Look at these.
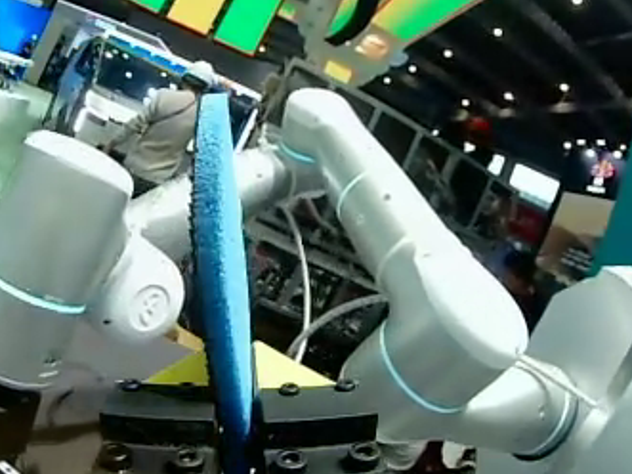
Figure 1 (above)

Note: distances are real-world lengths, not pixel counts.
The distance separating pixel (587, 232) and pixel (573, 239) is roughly 29 cm.
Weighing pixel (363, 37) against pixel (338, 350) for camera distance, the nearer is pixel (338, 350).
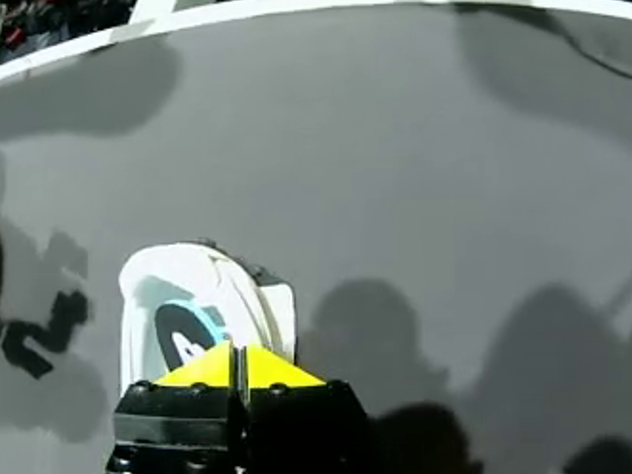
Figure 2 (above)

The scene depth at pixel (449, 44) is 34 cm.
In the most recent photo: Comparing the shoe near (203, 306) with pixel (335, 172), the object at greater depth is pixel (335, 172).
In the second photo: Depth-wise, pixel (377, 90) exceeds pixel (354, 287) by 5 cm.
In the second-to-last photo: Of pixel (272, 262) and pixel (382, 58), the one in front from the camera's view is pixel (272, 262).
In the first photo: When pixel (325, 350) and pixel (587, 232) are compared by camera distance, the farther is pixel (587, 232).
